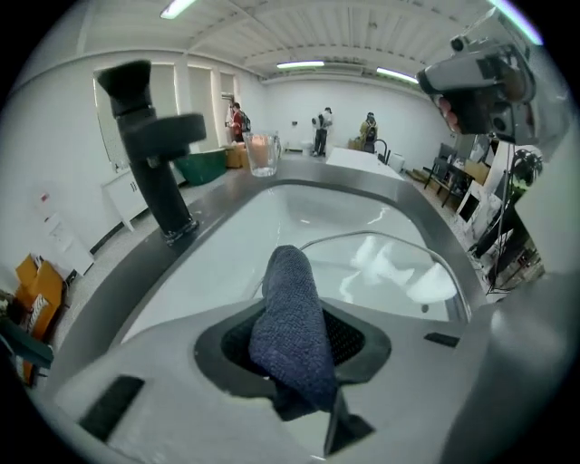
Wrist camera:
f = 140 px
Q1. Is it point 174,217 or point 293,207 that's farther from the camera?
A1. Point 293,207

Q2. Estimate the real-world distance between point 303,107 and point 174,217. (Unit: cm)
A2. About 490 centimeters

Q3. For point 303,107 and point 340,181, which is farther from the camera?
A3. Point 303,107

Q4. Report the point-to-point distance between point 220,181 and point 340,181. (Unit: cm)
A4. About 260 centimeters

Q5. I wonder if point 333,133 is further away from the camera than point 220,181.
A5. Yes

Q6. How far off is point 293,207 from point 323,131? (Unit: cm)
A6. About 422 centimeters

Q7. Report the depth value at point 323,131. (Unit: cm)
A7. About 333 centimeters

